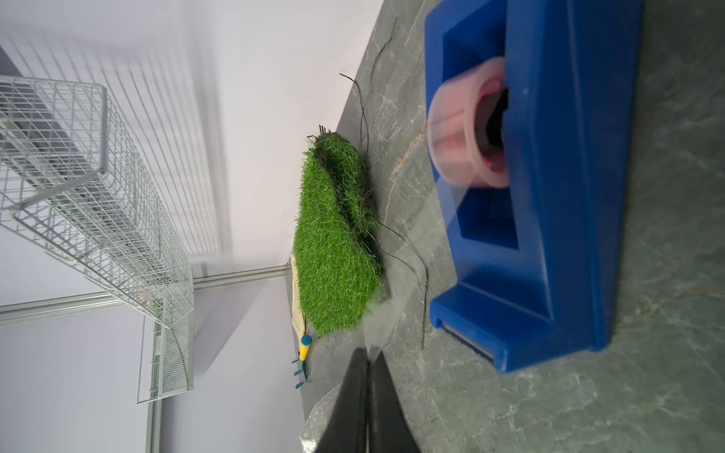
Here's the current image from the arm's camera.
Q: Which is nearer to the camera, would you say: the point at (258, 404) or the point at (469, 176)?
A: the point at (469, 176)
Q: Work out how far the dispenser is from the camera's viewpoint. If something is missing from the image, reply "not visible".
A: 9.2cm
